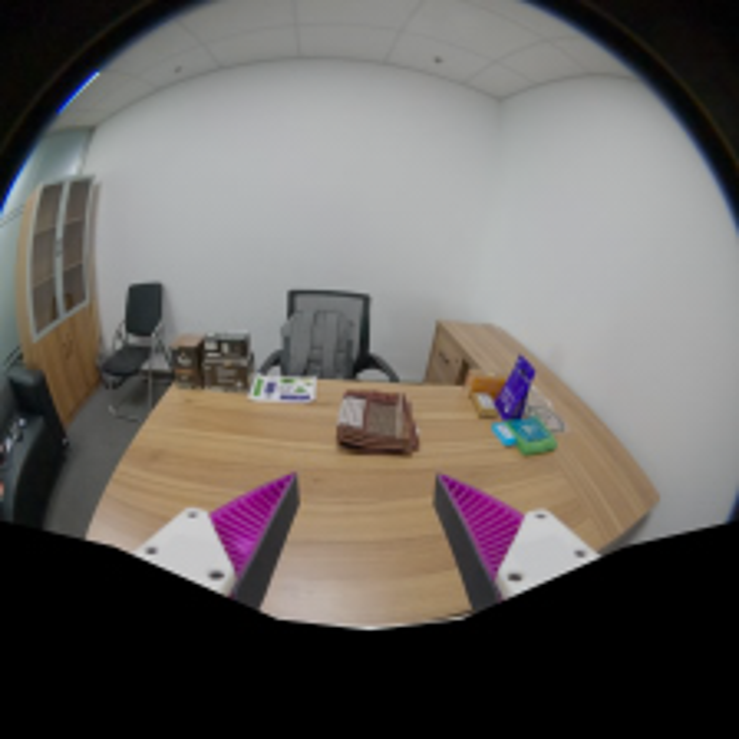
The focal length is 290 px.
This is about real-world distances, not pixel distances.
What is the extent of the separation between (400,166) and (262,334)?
147.5cm

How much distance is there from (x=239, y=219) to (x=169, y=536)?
1912 millimetres

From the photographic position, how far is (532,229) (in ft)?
4.439

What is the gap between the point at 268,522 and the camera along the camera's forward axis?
10.2 centimetres

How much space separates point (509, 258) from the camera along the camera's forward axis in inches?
63.31

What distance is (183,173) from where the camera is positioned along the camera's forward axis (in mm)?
1244

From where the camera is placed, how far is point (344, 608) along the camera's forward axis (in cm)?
32.2

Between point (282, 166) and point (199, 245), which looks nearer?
point (282, 166)

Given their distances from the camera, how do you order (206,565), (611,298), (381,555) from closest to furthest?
(206,565), (381,555), (611,298)

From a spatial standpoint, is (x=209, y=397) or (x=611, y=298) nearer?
(x=209, y=397)

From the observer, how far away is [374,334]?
6.709 ft

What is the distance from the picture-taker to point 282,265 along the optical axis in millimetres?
1713

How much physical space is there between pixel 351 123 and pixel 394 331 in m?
1.508

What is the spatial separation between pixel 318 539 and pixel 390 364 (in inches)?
70.45

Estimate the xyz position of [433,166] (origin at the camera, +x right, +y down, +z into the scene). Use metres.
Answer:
(0.422, -1.336, 1.532)

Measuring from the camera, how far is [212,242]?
5.066ft

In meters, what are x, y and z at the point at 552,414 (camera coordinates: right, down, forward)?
(0.658, 0.164, 0.882)

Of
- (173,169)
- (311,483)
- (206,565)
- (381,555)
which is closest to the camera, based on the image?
(206,565)

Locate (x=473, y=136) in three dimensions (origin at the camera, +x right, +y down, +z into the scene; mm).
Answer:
(730, -1634, 1424)

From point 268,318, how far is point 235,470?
1.494 m

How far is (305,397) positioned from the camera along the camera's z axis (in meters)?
0.810

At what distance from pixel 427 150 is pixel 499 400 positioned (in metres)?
1.654

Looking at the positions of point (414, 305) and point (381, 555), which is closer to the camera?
point (381, 555)
